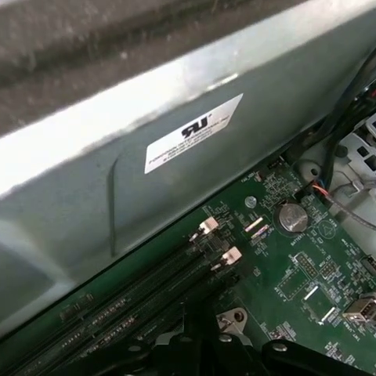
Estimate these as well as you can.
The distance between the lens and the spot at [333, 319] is 183 mm.
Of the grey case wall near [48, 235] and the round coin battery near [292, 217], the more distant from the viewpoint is the round coin battery.
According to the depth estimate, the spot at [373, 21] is 108 mm from the camera.
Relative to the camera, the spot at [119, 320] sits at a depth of 155 mm.
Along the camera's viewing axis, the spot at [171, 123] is 69 mm out.
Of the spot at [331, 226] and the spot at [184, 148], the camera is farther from the spot at [331, 226].
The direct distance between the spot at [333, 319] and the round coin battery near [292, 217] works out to 64 mm.
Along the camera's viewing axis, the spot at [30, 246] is 81 mm out.
